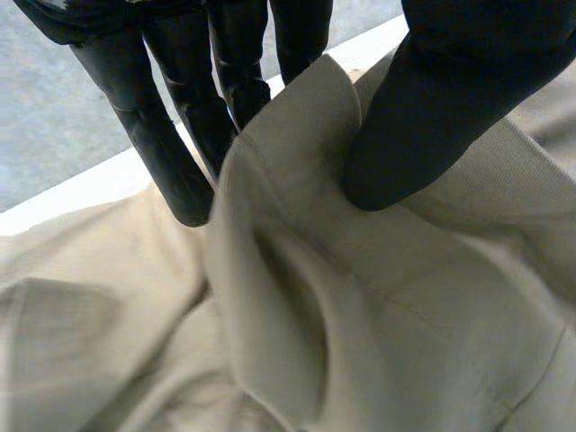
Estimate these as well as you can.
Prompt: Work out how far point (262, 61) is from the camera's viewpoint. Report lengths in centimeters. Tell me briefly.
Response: Approximately 67.8 centimetres.

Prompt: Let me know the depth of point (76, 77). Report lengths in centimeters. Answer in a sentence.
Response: Point (76, 77) sits about 59.3 centimetres away.

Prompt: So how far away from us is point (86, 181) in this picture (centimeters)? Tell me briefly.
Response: Roughly 62.1 centimetres.

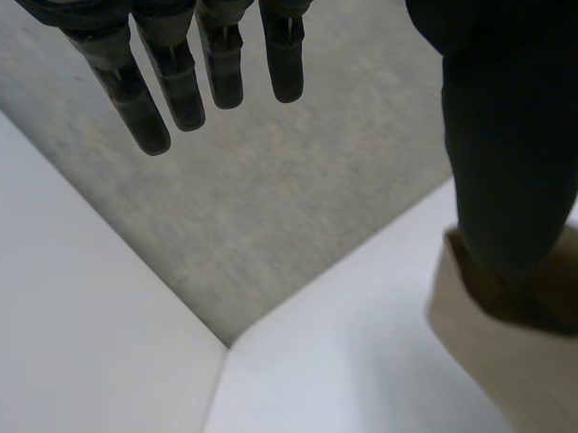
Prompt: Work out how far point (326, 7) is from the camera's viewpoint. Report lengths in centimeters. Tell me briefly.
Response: Approximately 51.1 centimetres.

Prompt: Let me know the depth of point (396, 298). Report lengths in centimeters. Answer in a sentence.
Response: Point (396, 298) sits about 42.6 centimetres away.

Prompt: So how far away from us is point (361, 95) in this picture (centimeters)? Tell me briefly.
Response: Roughly 54.0 centimetres.

